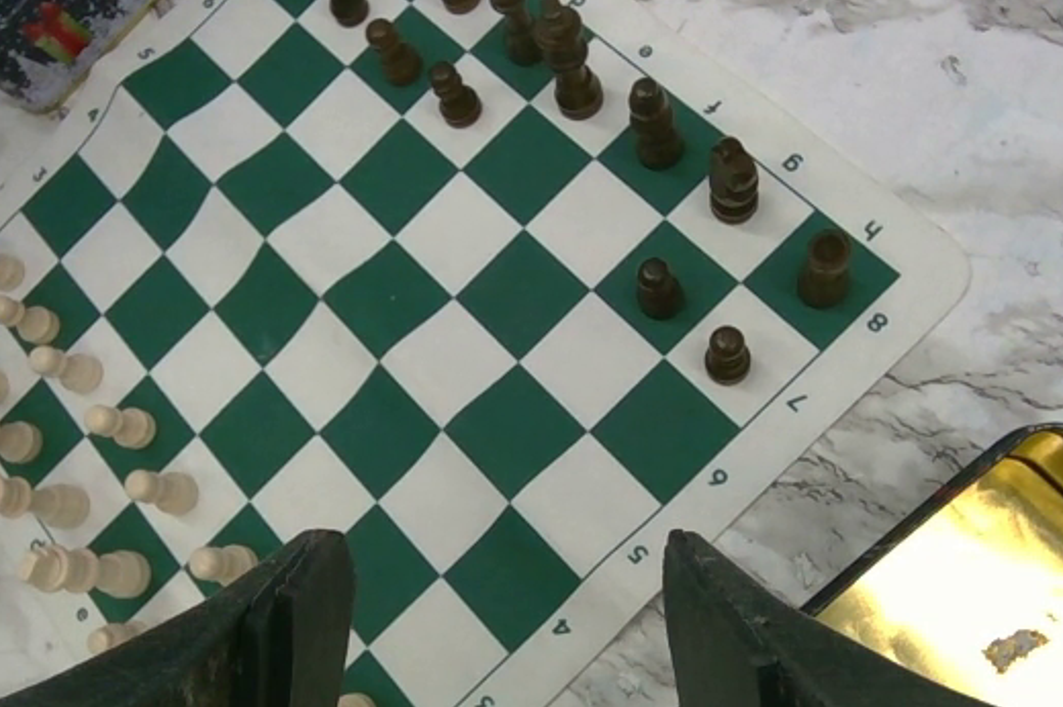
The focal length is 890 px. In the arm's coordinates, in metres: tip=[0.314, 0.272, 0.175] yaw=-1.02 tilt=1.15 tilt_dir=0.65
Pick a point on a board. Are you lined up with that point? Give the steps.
Board: at (334, 270)
Spot straight below the gripper: (628, 613)
Error right in the picture ≈ -0.110 m
Error up in the picture ≈ 0.136 m
Picture right, in the arm's axes = (cos(yaw), sin(yaw)) = (cos(-1.02), sin(-1.02)) = (0.523, -0.852)
Picture up, in the arm's axes = (-sin(yaw), cos(yaw)) = (0.852, 0.523)
Move = error right * picture right + error up * picture up = -0.110 * (0.523, -0.852) + 0.136 * (0.852, 0.523) = (0.058, 0.165) m
New position = tip + move = (0.314, 0.272) + (0.058, 0.165) = (0.372, 0.437) m
Distance to move = sqrt(0.058^2 + 0.165^2) = 0.175 m
Lined up (within 0.02 m)? 0.175 >= 0.02, so no
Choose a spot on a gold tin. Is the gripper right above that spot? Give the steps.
Gold tin: at (1043, 591)
Spot straight below the gripper: (628, 613)
Error right in the picture ≈ 0.126 m
Error up in the picture ≈ 0.002 m
Picture right, in the arm's axes = (cos(yaw), sin(yaw)) = (cos(-1.02), sin(-1.02)) = (0.523, -0.852)
Picture up, in the arm's axes = (-sin(yaw), cos(yaw)) = (0.852, 0.523)
Move = error right * picture right + error up * picture up = 0.126 * (0.523, -0.852) + 0.002 * (0.852, 0.523) = (0.068, -0.106) m
New position = tip + move = (0.314, 0.272) + (0.068, -0.106) = (0.382, 0.166) m
Distance to move = sqrt(0.068^2 + (-0.106)^2) = 0.126 m
Lined up (within 0.02 m)? 0.126 >= 0.02, so no
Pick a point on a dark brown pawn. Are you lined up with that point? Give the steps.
Dark brown pawn: at (399, 60)
Spot straight below the gripper: (628, 613)
Error right in the picture ≈ -0.079 m
Error up in the picture ≈ 0.215 m
Picture right, in the arm's axes = (cos(yaw), sin(yaw)) = (cos(-1.02), sin(-1.02)) = (0.523, -0.852)
Picture up, in the arm's axes = (-sin(yaw), cos(yaw)) = (0.852, 0.523)
Move = error right * picture right + error up * picture up = -0.079 * (0.523, -0.852) + 0.215 * (0.852, 0.523) = (0.142, 0.180) m
New position = tip + move = (0.314, 0.272) + (0.142, 0.180) = (0.456, 0.452) m
Distance to move = sqrt(0.142^2 + 0.180^2) = 0.229 m
Lined up (within 0.02 m)? 0.229 >= 0.02, so no
